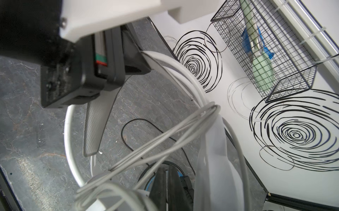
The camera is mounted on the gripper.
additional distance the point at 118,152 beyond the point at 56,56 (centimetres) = 32.5
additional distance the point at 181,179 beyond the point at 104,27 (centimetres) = 34.9
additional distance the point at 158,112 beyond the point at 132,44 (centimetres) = 40.4
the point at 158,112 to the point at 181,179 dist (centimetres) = 25.0
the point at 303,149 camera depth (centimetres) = 45.4
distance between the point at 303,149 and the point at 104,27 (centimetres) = 71.4
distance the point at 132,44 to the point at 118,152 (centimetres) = 37.8
